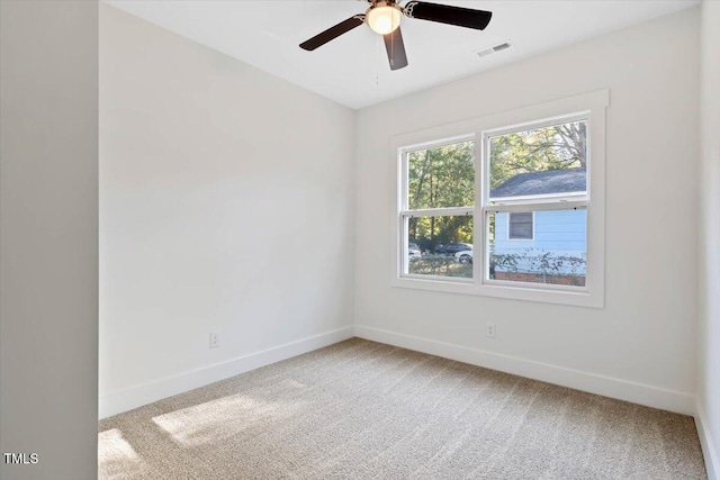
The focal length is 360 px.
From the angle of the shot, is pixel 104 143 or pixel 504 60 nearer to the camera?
pixel 104 143

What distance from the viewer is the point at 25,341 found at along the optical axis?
25.6 inches

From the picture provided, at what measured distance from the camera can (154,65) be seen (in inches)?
102

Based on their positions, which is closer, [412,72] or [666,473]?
[666,473]

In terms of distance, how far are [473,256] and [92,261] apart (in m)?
3.17

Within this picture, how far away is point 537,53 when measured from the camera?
3.00 metres

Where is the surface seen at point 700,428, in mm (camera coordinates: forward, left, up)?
(2137, -2039, -1132)

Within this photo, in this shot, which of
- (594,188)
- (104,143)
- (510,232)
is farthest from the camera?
(510,232)

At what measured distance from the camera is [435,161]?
3801 mm

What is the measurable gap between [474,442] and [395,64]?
2.50 meters

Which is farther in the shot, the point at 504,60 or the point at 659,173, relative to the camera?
the point at 504,60

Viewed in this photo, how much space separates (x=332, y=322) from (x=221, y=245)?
5.30 feet

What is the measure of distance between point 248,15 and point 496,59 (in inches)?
81.1

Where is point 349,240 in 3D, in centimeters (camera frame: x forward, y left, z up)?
(428, 13, 0)

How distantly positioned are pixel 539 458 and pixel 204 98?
3.38m

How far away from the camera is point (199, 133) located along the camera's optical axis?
287 centimetres

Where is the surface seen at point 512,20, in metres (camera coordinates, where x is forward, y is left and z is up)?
(2.55, -1.09, 1.57)

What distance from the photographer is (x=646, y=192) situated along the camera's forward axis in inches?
101

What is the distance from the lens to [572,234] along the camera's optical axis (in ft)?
9.63

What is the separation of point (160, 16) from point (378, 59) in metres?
1.67

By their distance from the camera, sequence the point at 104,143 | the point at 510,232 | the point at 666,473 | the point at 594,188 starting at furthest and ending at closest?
the point at 510,232 > the point at 594,188 > the point at 104,143 > the point at 666,473

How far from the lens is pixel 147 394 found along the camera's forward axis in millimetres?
2557

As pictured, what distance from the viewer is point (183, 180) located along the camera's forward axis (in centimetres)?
277
